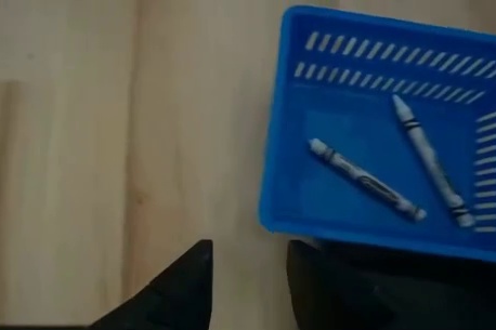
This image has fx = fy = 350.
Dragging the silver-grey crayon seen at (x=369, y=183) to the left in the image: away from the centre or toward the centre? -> toward the centre
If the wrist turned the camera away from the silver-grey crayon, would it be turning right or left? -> left
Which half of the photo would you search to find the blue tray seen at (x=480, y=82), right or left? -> right
